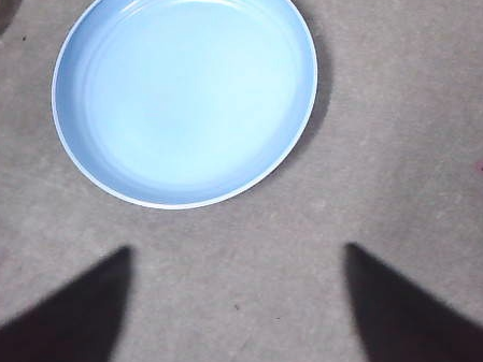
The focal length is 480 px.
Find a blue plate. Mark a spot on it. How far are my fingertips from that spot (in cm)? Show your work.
Where the fingertips would meet: pixel (240, 259), depth ≈ 12.3 cm
Blue plate: pixel (183, 90), depth ≈ 37.7 cm
Forward = object depth - fingertip depth = 37.7 - 12.3 = 25.4 cm
Right of the fingertips ≈ -4.2 cm
Down from the fingertips ≈ -7.1 cm
Total distance = sqrt(forward^2 + right^2 + down^2) = sqrt(25.4^2 + (-4.2)^2 + (-7.1)^2) = 26.7 cm
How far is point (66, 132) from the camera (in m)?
0.355
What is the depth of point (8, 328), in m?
0.083
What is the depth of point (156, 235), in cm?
35.2
